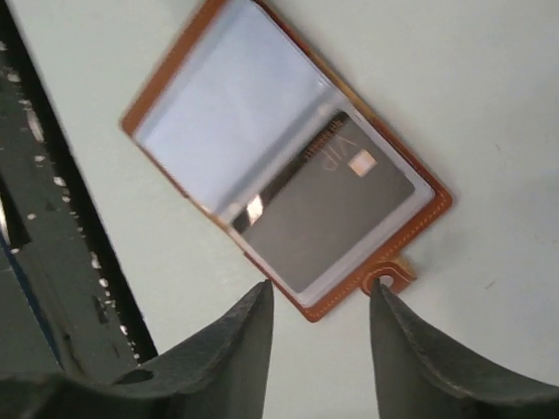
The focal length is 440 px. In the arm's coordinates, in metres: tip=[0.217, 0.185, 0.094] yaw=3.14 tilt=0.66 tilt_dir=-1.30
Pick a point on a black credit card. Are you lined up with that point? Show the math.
Black credit card: at (340, 186)
Where the gripper would land if it went straight down: (352, 236)
Gap right in the picture ≈ -0.006 m
Gap up in the picture ≈ 0.025 m
Picture right, in the arm's axes = (cos(yaw), sin(yaw)) = (cos(3.14), sin(3.14)) = (-1.000, 0.002)
Picture up, in the arm's axes = (-sin(yaw), cos(yaw)) = (-0.002, -1.000)
Move = gap right · picture right + gap up · picture up = -0.006 · (-1.000, 0.002) + 0.025 · (-0.002, -1.000) = (0.006, -0.025) m
New position = tip + move = (0.217, 0.185) + (0.006, -0.025) = (0.223, 0.160) m
Length of the move = √(0.006² + (-0.025)²) = 0.026 m
Lined up (within 0.02 m)? 0.026 ≥ 0.02, so no
